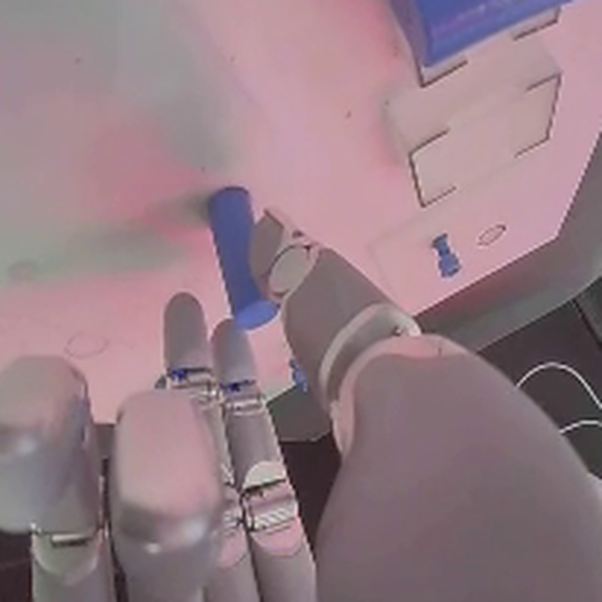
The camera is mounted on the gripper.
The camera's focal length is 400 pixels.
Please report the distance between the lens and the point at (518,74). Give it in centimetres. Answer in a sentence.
The estimated depth of the point at (518,74) from the camera is 12.9 cm.

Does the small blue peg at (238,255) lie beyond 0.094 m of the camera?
yep

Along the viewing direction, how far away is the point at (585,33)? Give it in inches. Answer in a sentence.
The camera is separated from the point at (585,33) by 5.3 in.

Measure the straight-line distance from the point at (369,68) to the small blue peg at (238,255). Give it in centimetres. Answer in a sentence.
As the crow flies, the point at (369,68) to the small blue peg at (238,255) is 7.1 cm.

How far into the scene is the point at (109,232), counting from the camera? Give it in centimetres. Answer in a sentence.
The camera sees the point at (109,232) at a depth of 15.2 cm.

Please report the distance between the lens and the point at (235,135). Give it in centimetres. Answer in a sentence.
The point at (235,135) lies at roughly 14.0 cm from the camera.

